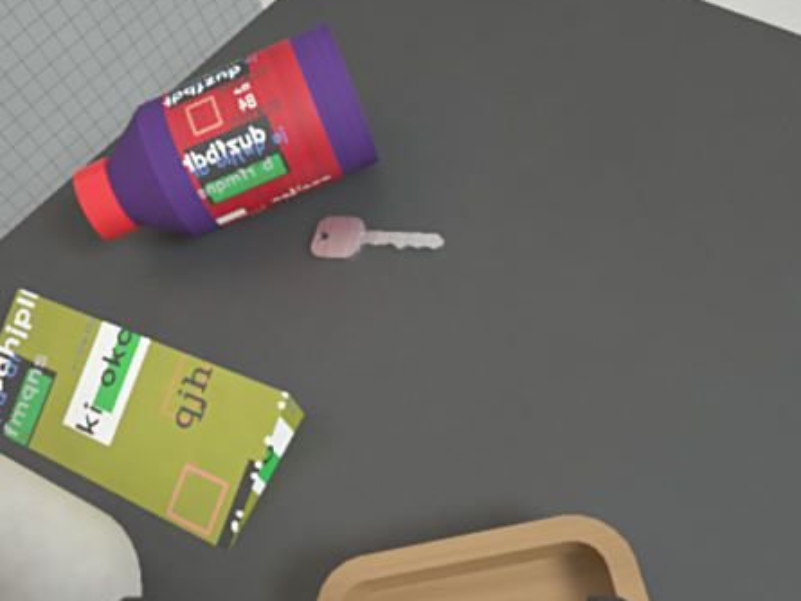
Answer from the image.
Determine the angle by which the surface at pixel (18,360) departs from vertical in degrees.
approximately 73 deg
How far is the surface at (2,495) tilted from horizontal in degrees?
approximately 90 deg
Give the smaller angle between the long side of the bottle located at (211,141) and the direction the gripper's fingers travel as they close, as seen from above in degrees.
approximately 15 deg
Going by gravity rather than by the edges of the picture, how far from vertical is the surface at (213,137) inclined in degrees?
approximately 52 deg
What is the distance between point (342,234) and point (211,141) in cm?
approximately 6.0 centimetres
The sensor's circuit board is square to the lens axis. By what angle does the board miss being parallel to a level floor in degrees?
approximately 34 deg
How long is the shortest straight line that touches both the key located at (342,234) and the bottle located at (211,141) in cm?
approximately 1.2 centimetres
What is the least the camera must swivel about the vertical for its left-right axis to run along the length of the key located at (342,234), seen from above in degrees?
approximately 13 deg
